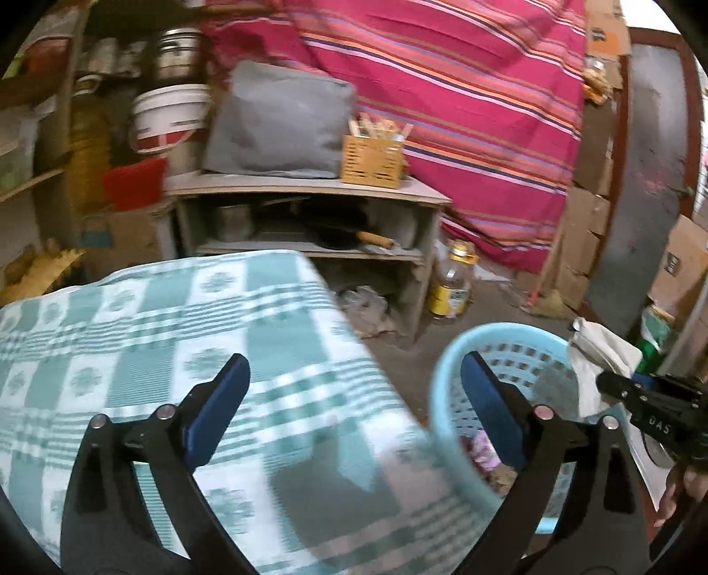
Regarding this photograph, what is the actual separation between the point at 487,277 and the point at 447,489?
4.811 ft

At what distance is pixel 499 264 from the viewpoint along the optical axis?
135.9 centimetres

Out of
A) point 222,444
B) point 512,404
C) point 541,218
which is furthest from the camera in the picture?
point 541,218

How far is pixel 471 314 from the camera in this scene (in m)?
1.193

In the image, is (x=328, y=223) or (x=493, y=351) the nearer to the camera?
(x=493, y=351)

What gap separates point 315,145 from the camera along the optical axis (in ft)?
2.220

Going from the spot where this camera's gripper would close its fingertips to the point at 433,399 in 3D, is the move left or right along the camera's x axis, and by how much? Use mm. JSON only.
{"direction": "right", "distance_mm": 63}

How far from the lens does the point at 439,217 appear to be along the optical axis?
726 millimetres

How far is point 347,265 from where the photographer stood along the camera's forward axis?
1047mm

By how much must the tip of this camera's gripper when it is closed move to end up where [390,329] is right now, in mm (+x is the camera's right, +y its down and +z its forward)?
(133, 144, 858)

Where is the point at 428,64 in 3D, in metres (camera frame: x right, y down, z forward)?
(0.289, -0.845, 0.789)

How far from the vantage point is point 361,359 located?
25.9 cm

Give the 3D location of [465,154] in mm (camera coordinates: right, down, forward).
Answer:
(453, -519, 968)

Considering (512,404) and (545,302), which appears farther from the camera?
(545,302)

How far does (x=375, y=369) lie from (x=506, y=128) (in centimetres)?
118.8

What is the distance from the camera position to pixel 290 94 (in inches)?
24.00

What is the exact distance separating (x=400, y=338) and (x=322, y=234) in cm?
47.9

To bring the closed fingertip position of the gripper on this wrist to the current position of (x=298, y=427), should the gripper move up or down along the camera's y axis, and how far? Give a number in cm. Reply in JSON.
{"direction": "down", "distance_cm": 8.0}

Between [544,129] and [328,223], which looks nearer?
[328,223]

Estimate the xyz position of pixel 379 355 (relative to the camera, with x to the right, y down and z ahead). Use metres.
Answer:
(0.088, 0.258, 0.916)

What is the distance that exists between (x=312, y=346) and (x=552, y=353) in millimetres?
300

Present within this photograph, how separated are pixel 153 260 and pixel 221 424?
2.189 ft

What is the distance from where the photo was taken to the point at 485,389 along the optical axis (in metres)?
0.086

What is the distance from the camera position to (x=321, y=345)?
0.883 ft

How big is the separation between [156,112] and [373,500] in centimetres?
106.0

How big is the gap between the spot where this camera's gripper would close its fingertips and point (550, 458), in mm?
100

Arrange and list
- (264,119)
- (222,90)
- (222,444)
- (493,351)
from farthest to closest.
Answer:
(222,90)
(264,119)
(493,351)
(222,444)
